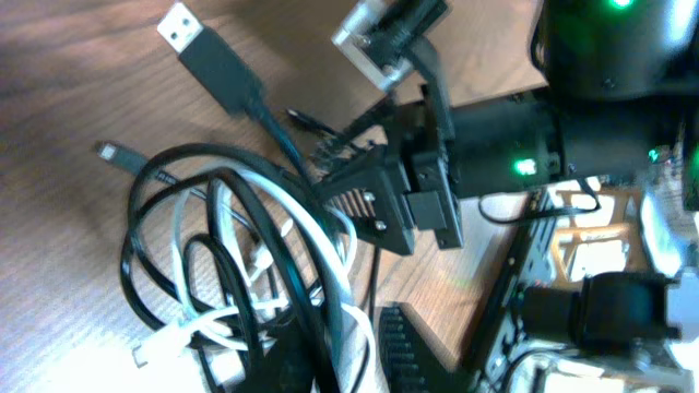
For the fingers to point straight at the green light at (525, 165), how much horizontal and vertical travel is needed? Answer: right 3.5in and up 0.3in
What is the forward (approach-axis) distance from the jaw tips to the green light at (525, 165)? Answer: approximately 3.9in
